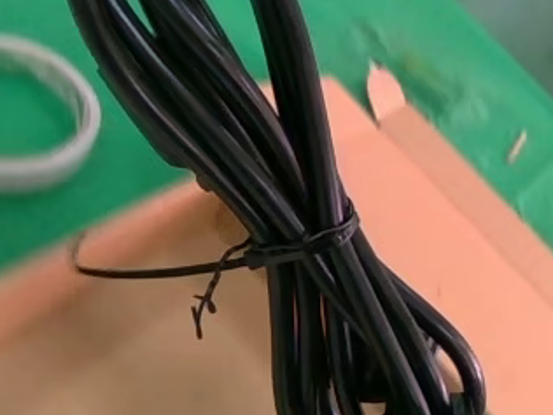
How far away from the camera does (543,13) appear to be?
8.890 ft

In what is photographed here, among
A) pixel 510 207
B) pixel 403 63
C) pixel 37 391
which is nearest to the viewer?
pixel 37 391

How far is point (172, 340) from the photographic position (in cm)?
34.6

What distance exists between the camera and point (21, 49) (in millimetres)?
400

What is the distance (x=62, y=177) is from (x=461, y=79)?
36.8cm

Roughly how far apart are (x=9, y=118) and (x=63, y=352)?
13.6 cm

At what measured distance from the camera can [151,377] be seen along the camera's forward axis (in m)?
0.33

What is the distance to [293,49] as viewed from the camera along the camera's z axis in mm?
145

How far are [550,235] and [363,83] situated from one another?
7.57 inches

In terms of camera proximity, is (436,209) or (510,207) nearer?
(436,209)

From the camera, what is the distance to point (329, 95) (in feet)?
1.59

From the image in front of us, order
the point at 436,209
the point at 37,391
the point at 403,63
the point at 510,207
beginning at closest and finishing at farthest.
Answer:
the point at 37,391, the point at 436,209, the point at 510,207, the point at 403,63

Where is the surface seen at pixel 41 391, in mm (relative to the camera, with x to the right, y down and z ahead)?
(-96, 76, 311)

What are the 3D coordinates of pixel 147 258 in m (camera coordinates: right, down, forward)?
(-0.063, 0.025, 0.363)

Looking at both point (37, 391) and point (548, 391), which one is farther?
point (548, 391)

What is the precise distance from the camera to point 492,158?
0.55 metres

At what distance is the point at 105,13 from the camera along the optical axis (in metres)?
0.13

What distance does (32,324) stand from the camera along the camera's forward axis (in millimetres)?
325

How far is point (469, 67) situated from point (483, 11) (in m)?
2.06

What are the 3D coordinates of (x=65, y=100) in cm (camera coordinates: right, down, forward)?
(-11.7, -6.1, 40.6)

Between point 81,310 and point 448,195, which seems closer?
point 81,310

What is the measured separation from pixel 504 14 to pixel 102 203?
8.168 ft

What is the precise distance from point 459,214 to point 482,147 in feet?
0.31
